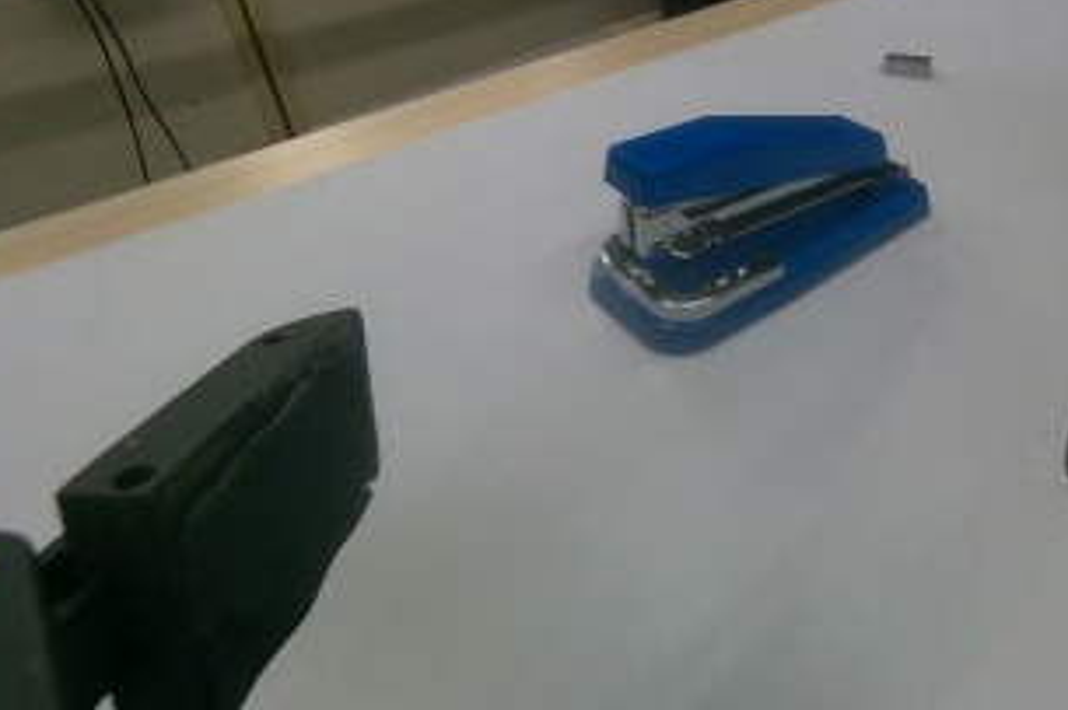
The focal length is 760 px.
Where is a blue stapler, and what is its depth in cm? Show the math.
Position in the image: (761, 194)
Opposite edges: (589, 288), (865, 130)
Span in pixels = √((865 - 589)² + (288 - 130)²) = 318 px
Real span ≈ 11.5 cm
Depth = focal length × real span / span in pixels = 760 × 11.5 / 318 = 27.5 cm
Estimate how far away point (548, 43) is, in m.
1.661
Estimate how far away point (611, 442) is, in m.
0.218
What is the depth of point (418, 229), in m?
0.314
